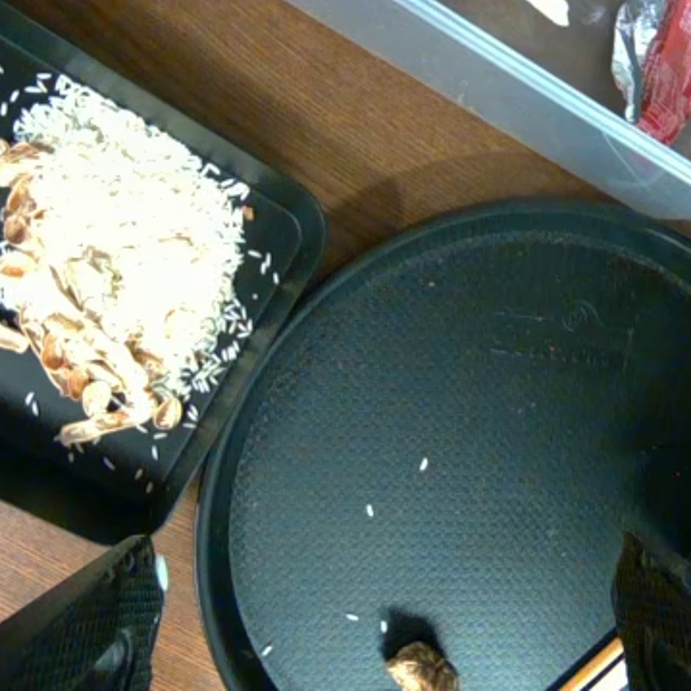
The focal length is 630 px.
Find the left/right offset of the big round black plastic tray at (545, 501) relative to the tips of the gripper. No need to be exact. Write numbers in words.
right nine centimetres
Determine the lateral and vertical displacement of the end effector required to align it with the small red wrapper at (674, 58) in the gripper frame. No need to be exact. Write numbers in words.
right fourteen centimetres / up six centimetres
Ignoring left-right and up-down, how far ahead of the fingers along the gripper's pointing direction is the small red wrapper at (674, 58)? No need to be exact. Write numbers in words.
twenty-eight centimetres
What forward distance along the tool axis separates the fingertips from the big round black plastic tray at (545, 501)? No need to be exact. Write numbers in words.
twenty-one centimetres
